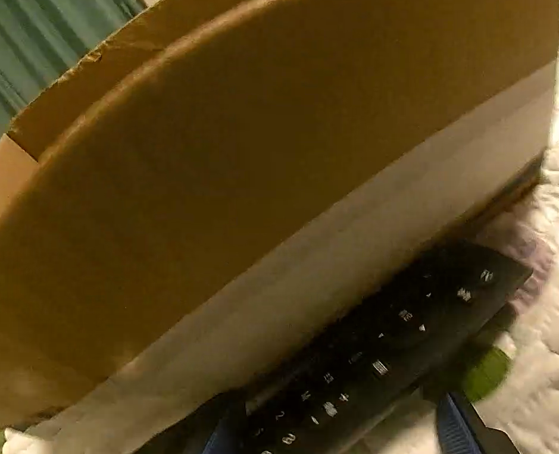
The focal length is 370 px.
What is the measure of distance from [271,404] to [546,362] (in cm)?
8.9

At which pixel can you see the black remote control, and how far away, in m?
[371,366], 0.100 m

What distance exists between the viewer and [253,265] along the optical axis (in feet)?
0.270

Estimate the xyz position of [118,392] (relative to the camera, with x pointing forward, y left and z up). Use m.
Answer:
(0.085, 0.045, -0.041)

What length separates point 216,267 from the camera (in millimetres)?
78

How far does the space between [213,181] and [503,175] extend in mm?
97

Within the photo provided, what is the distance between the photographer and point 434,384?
0.102m

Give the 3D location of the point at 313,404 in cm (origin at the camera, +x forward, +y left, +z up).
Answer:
(10.1, -0.9, -5.3)

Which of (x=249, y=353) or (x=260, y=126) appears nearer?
(x=260, y=126)

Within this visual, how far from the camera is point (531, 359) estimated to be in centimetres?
8.6

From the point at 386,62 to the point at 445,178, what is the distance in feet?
0.140

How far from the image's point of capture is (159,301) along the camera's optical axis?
0.075 meters

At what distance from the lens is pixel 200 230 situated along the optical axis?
7.1 cm

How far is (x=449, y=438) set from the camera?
8.2 cm

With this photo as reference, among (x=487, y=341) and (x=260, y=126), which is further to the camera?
(x=487, y=341)

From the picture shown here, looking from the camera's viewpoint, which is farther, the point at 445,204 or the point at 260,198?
the point at 445,204

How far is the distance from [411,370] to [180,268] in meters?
0.068

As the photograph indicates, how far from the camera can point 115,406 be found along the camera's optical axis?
0.088 metres
